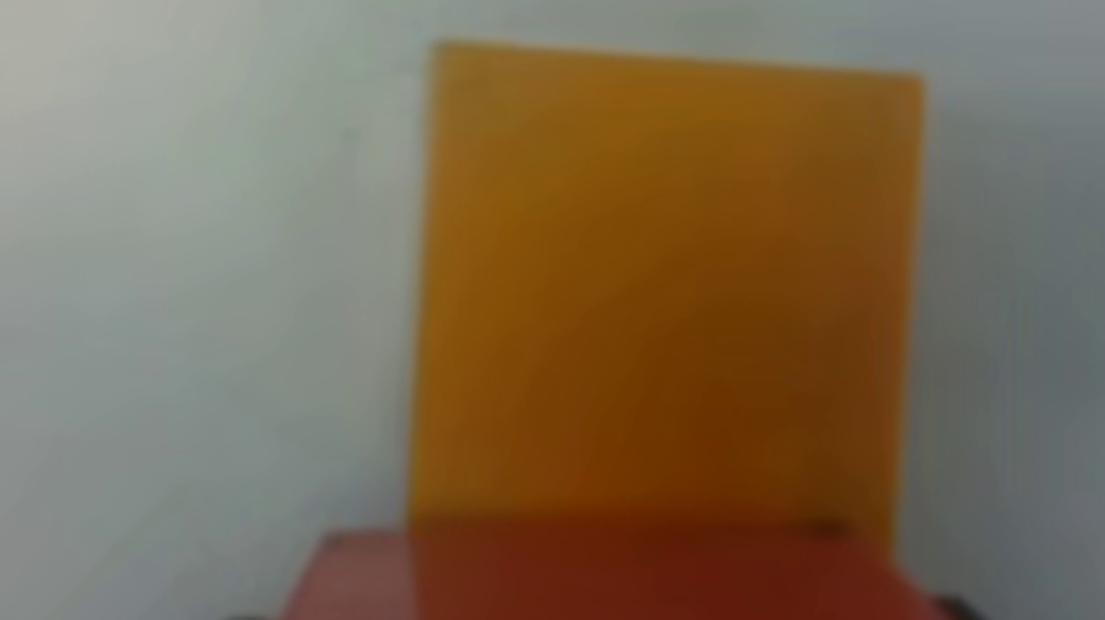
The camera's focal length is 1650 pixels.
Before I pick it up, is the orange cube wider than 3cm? yes
